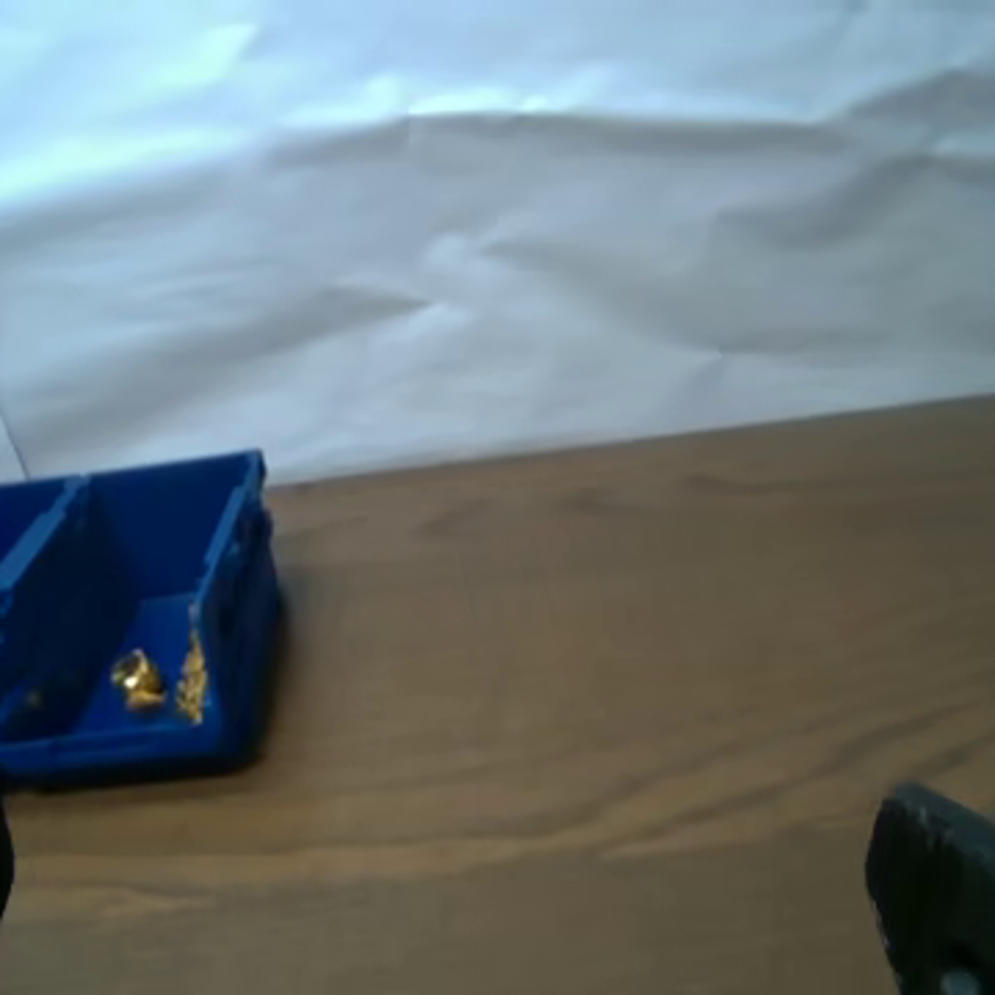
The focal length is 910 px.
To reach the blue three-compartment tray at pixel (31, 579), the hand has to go left.
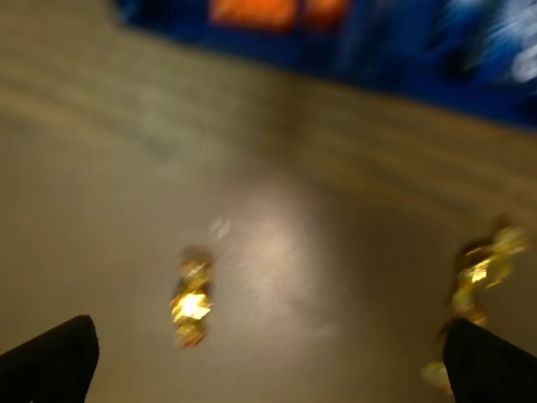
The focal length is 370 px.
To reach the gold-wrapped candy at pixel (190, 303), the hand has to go left.
